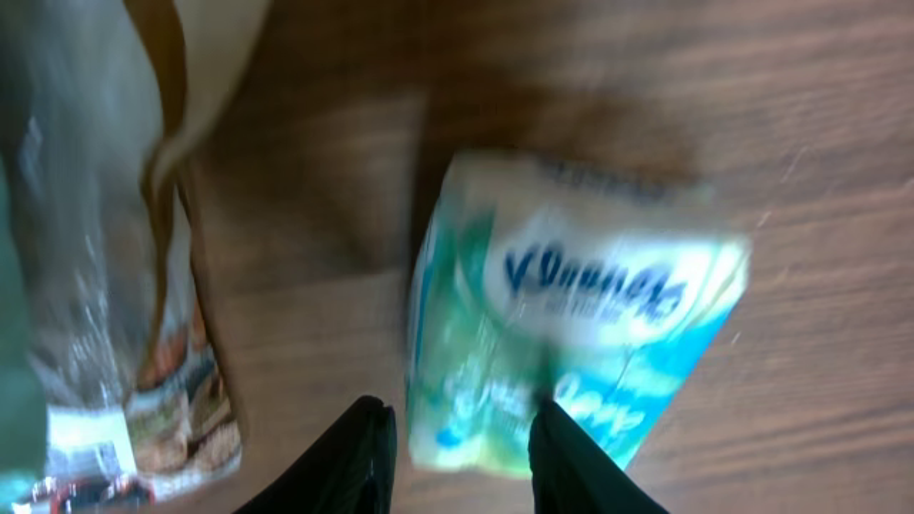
The teal-wrapped snack bag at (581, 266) is located 4 cm from the end effector's fingertips.
